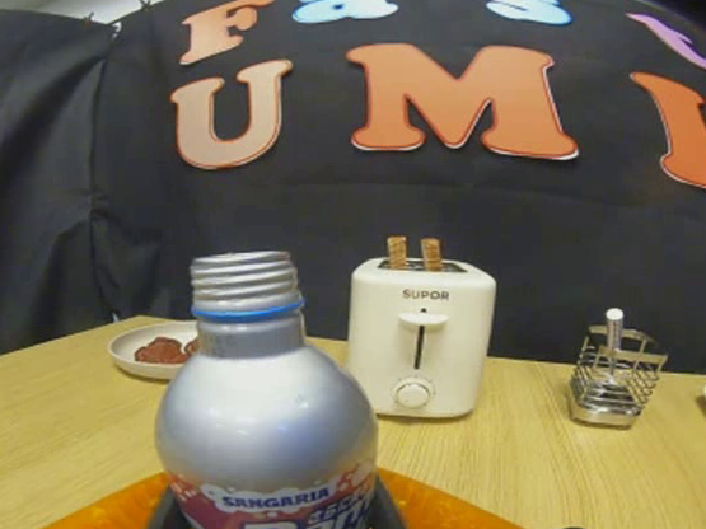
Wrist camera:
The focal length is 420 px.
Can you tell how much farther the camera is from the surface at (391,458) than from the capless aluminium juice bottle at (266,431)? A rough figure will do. 22 cm
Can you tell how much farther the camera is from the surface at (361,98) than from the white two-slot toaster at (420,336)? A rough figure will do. 33 cm
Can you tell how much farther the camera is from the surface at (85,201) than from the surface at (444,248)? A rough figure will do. 14 cm
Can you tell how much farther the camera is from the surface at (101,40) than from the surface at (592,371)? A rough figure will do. 42 cm
